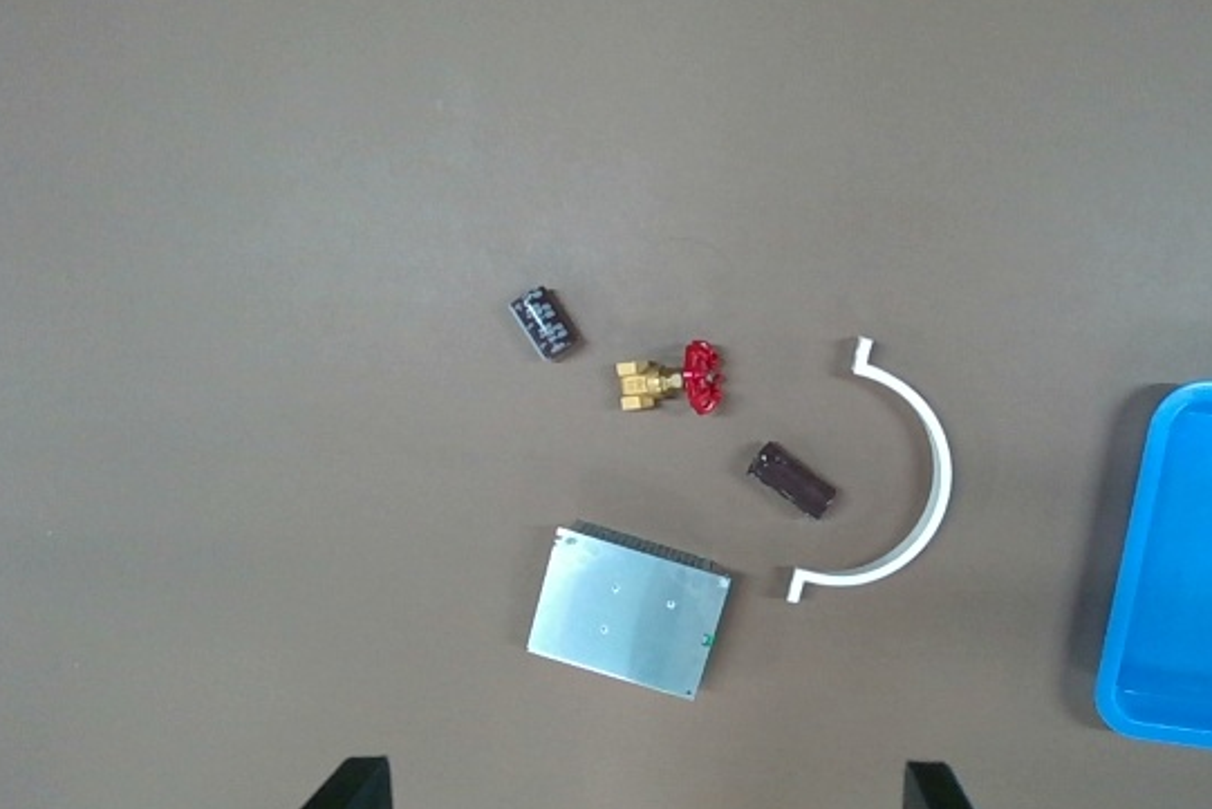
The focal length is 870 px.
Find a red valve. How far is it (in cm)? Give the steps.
Location: (702, 359)
Edge pixels: (703, 341), (703, 413)
Span in pixels = 413 - 341 = 72 px
Physical span: about 4.9 cm
Depth = focal length * physical span / span in pixels = 870 * 4.9 / 72 = 59.2 cm
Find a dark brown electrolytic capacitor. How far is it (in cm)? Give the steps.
Location: (776, 465)
Edge pixels: (758, 455), (830, 505)
Span in pixels = sqrt((830 - 758)^2 + (505 - 455)^2) = 88 px
Physical span: about 6.4 cm
Depth = focal length * physical span / span in pixels = 870 * 6.4 / 88 = 63.3 cm
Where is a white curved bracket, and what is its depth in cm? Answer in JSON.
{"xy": [942, 487], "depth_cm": 61.9}
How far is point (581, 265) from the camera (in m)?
0.633
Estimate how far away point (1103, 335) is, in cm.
61.8
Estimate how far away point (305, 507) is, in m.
0.676
